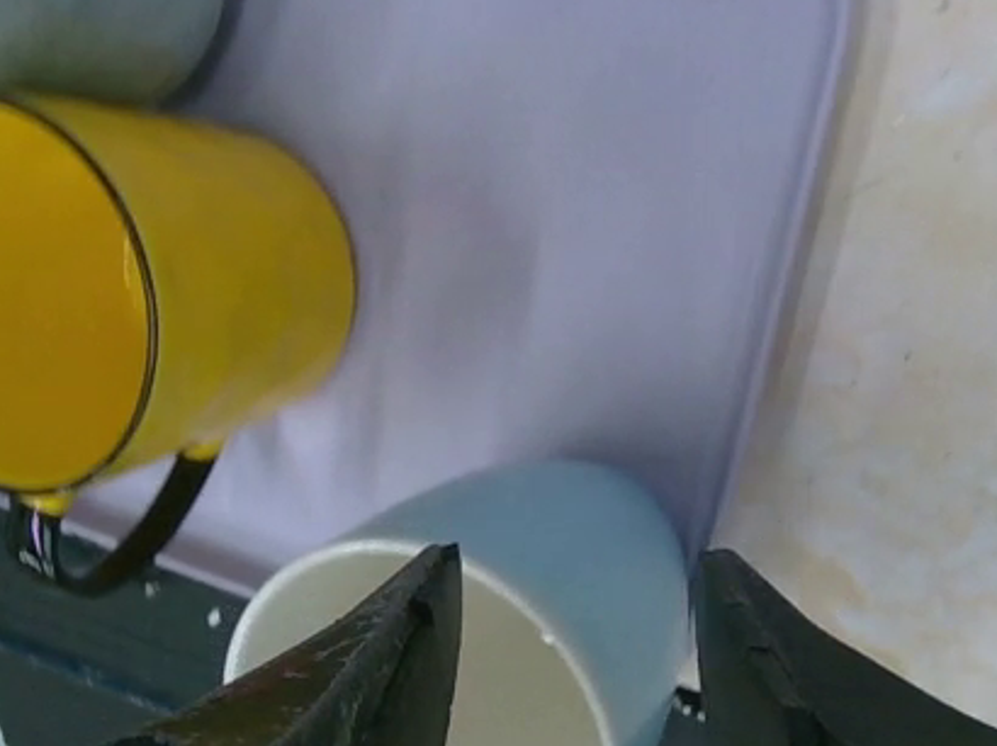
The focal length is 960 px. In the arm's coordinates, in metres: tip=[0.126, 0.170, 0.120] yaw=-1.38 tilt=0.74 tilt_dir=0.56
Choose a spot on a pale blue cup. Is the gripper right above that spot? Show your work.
Pale blue cup: at (572, 557)
Spot straight below the gripper: (715, 435)
Gap right in the image: about -0.015 m
Gap up in the image: about -0.013 m
Image right, in the arm's axes = (cos(yaw), sin(yaw)) = (cos(-1.38), sin(-1.38)) = (0.190, -0.982)
Image up, in the arm's axes = (-sin(yaw), cos(yaw)) = (0.982, 0.190)
Move = gap right * image right + gap up * image up = -0.015 * (0.190, -0.982) + (-0.013) * (0.982, 0.190) = (-0.016, 0.012) m
Goal = tip + move = (0.126, 0.170) + (-0.016, 0.012) = (0.110, 0.182) m
Length of the move = sqrt((-0.016)^2 + 0.012^2) = 0.02000 m
Lined up (within 0.02 m)? 0.02000 >= 0.02, so no
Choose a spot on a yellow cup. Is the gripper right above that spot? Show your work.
Yellow cup: at (98, 285)
Spot straight below the gripper: (715, 435)
Gap right in the image: about -0.175 m
Gap up in the image: about 0.037 m
Image right, in the arm's axes = (cos(yaw), sin(yaw)) = (cos(-1.38), sin(-1.38)) = (0.190, -0.982)
Image up, in the arm's axes = (-sin(yaw), cos(yaw)) = (0.982, 0.190)
Move = gap right * image right + gap up * image up = -0.175 * (0.190, -0.982) + 0.037 * (0.982, 0.190) = (0.003, 0.179) m
Goal = tip + move = (0.126, 0.170) + (0.003, 0.179) = (0.129, 0.349) m
Length of the move = sqrt(0.003^2 + 0.179^2) = 0.179 m
Lined up (within 0.02 m)? 0.179 >= 0.02, so no
